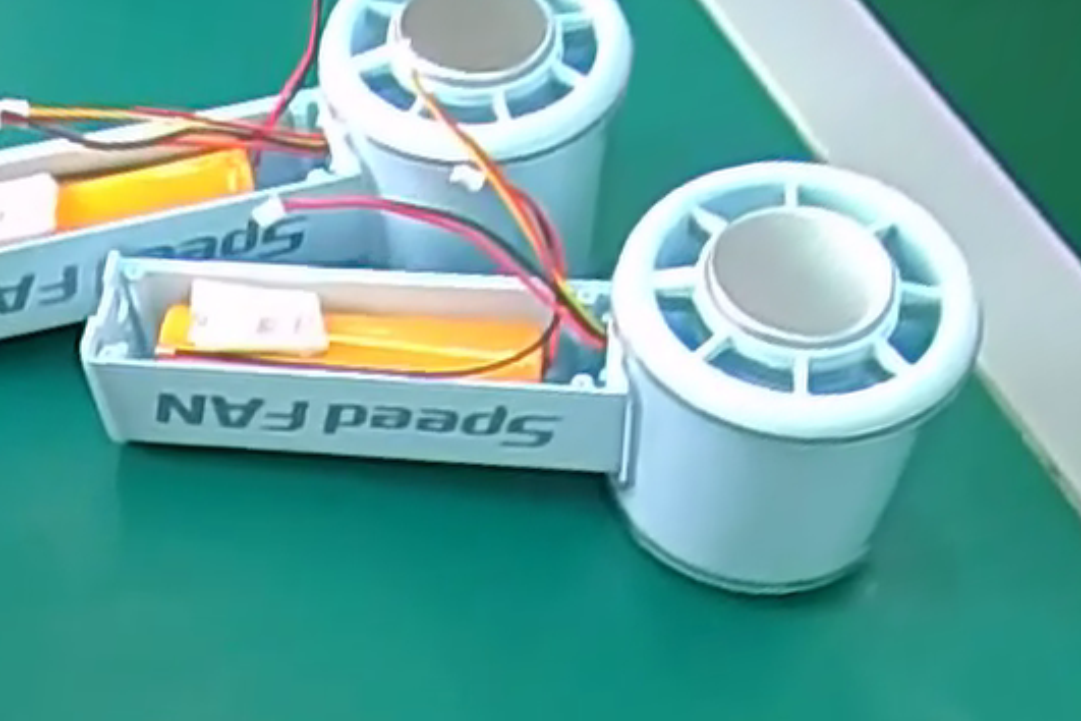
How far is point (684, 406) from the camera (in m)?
0.231
